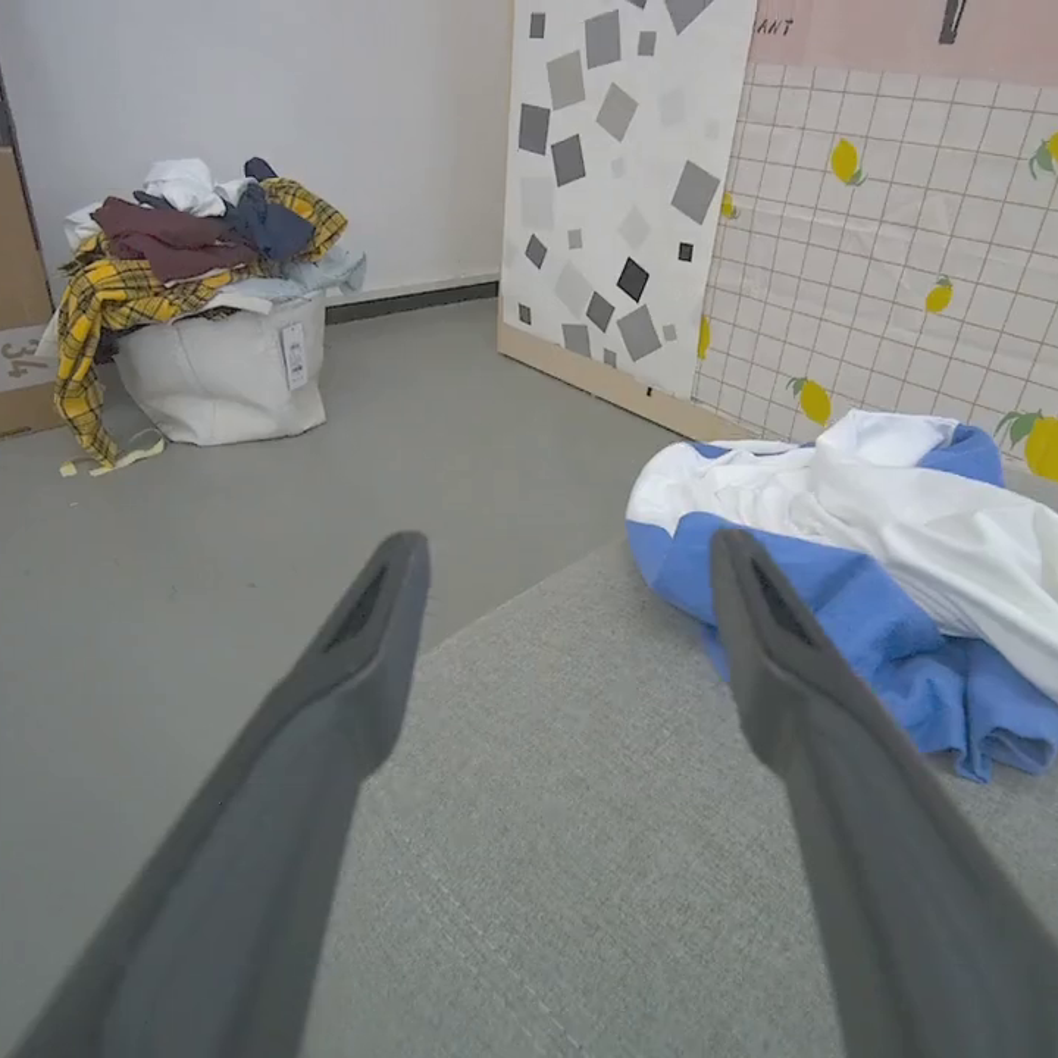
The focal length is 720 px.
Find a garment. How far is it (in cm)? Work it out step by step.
Position in the image: (185, 244)
Endpoints: (104, 232), (251, 265)
Apparent size = √((251 − 104)² + (265 − 232)²) = 151 px
Physical size ≈ 22.1 cm
Depth = focal length × physical size ÷ apparent size = 720 × 22.1 ÷ 151 = 105.4 cm
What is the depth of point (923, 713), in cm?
27.0
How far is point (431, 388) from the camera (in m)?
1.574
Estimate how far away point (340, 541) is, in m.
1.067
